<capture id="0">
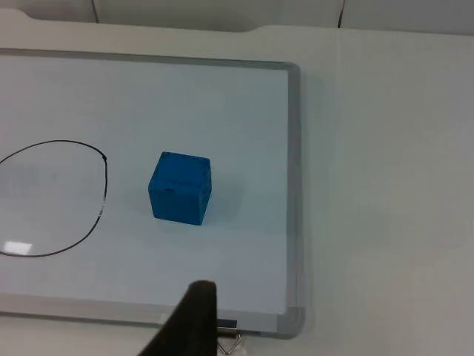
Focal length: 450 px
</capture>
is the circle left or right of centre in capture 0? left
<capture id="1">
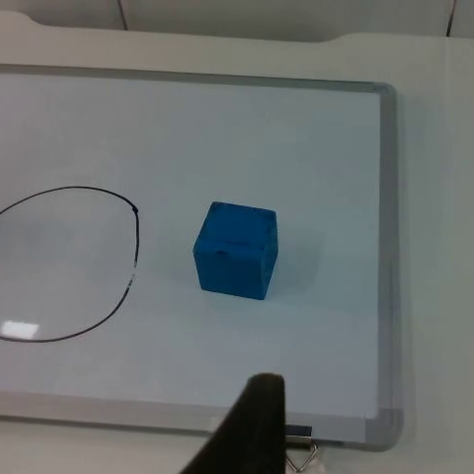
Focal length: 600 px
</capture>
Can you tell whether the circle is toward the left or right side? left
